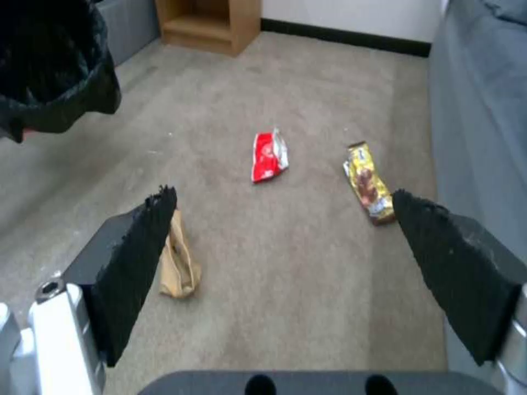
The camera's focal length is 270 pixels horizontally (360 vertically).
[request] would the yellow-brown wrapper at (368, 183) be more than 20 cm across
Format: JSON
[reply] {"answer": false}
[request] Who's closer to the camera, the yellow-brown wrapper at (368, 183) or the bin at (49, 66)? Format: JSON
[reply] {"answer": "bin"}
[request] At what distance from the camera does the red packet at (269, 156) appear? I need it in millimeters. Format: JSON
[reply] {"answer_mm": 734}
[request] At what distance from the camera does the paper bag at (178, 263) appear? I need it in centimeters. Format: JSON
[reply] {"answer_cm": 51.1}
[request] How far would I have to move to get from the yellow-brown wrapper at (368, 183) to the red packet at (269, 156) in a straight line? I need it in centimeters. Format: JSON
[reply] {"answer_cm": 26.5}
